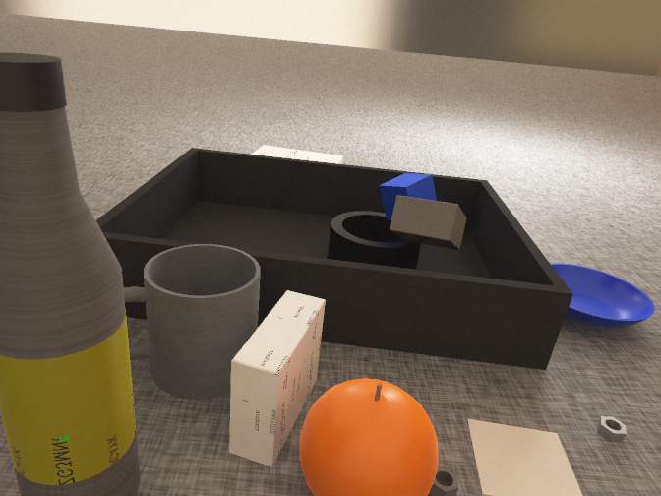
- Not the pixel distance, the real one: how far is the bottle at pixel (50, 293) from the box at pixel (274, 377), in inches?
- 5.0 in
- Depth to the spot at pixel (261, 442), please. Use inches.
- 11.8 in
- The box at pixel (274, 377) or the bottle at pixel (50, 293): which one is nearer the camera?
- The bottle
